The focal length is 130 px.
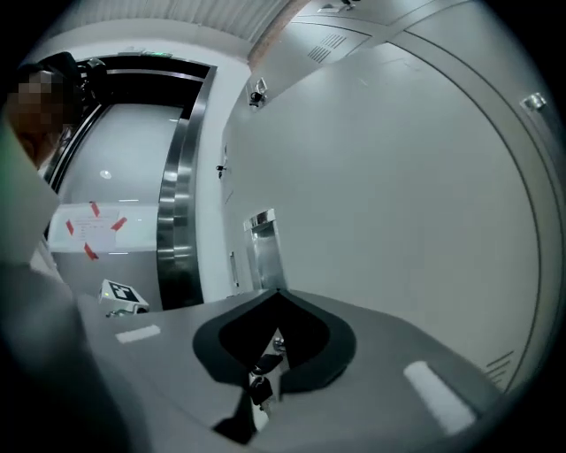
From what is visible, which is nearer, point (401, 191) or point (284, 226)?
point (401, 191)

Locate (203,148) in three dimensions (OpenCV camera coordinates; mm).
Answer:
(-386, -373, 544)

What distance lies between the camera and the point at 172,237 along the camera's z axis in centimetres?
38.9

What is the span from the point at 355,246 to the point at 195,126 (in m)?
0.864

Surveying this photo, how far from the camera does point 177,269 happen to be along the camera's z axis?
366 mm

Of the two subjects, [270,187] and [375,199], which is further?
[270,187]

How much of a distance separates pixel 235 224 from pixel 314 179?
0.920 ft

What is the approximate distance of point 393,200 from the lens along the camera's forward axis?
0.093 m

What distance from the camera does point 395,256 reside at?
0.300ft

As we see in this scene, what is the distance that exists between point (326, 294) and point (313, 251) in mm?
54

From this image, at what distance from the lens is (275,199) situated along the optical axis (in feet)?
0.726

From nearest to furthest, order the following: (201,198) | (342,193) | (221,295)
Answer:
(342,193) < (221,295) < (201,198)

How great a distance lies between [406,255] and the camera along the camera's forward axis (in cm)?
8.5

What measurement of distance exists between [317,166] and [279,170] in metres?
0.078

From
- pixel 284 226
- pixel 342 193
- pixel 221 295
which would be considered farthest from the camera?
pixel 221 295

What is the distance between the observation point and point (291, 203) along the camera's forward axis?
0.629ft

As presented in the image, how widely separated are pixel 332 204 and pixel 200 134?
0.770 meters

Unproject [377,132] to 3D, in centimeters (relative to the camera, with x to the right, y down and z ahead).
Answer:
(9.0, -8.8, 9.7)

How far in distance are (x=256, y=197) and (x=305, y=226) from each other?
0.146 metres

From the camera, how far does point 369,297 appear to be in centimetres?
10.6

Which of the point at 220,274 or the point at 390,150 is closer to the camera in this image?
the point at 390,150

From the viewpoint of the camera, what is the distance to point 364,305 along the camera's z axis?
10.8cm

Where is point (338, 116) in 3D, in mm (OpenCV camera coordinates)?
(65, -128, 126)
